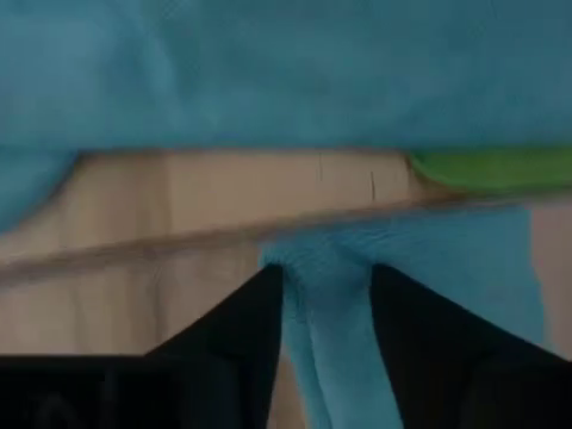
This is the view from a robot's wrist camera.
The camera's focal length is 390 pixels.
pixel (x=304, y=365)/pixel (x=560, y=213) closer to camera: pixel (x=304, y=365)
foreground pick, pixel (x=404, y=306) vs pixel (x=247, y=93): pixel (x=404, y=306)
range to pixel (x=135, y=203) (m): 0.170
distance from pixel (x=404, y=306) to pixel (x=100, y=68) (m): 0.137
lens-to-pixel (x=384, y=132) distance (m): 0.149
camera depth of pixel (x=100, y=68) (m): 0.147
